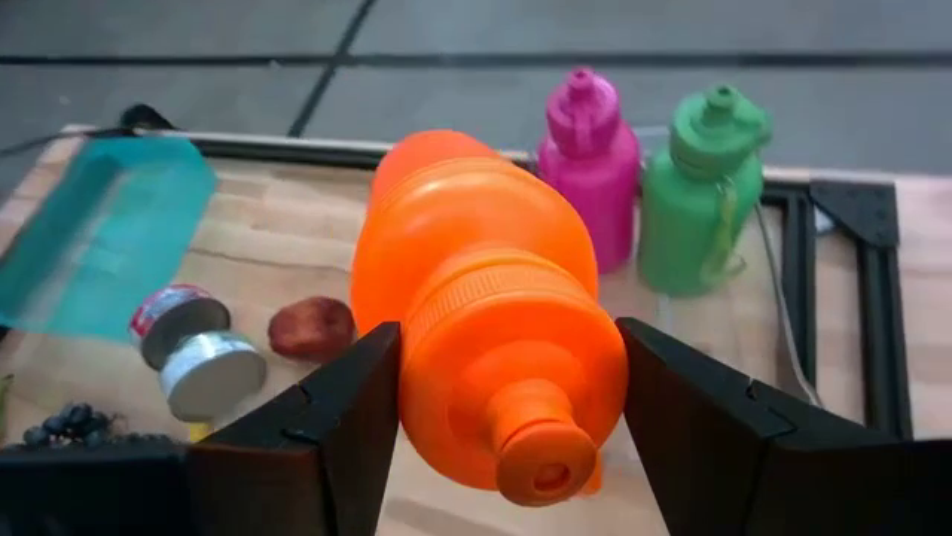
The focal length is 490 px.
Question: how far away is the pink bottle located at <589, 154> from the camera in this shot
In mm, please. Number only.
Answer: 321

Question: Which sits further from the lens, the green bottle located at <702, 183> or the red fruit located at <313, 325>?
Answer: red fruit

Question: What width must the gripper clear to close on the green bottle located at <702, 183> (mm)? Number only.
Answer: 69

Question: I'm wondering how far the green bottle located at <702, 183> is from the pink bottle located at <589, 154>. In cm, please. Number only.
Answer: 7.2

